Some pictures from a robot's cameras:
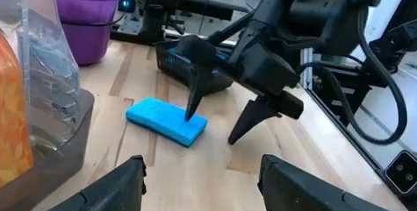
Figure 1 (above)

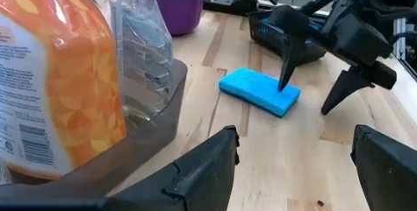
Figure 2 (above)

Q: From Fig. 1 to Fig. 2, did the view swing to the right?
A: No
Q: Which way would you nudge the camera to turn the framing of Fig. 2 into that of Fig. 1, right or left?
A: Right
